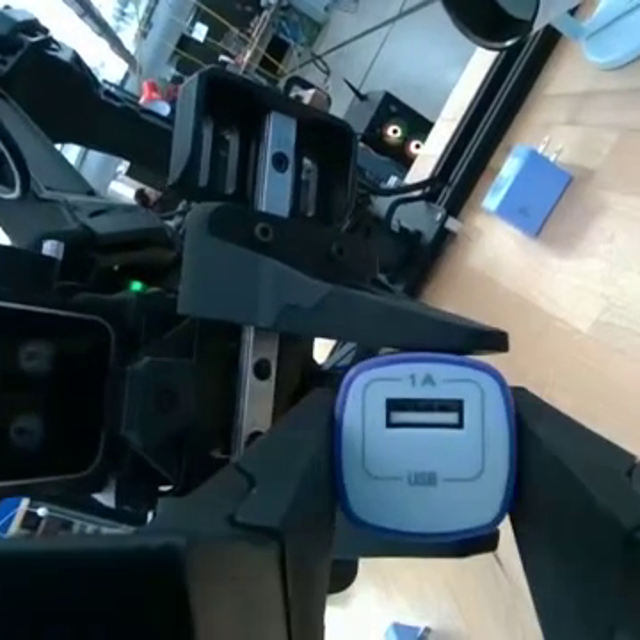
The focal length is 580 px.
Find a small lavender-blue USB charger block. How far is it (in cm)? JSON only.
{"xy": [532, 184], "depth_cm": 43.7}
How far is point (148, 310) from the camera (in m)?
0.16
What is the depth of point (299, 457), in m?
0.08
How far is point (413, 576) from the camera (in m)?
0.41
